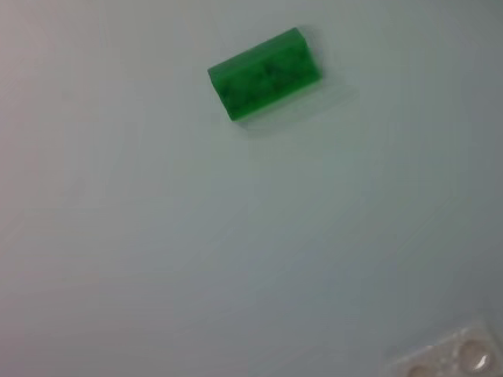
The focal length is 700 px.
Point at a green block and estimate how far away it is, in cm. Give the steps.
Position in the image: (269, 72)
Opposite edges: (219, 96), (309, 53)
Span in pixels = sqrt((309 - 219)**2 + (96 - 53)**2) = 100 px
Real span ~ 3.1 cm
Depth = focal length * real span / span in pixels = 700 * 3.1 / 100 = 21.7 cm
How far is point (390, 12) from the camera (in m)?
0.228
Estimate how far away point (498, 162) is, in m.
0.211
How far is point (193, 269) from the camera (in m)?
0.210
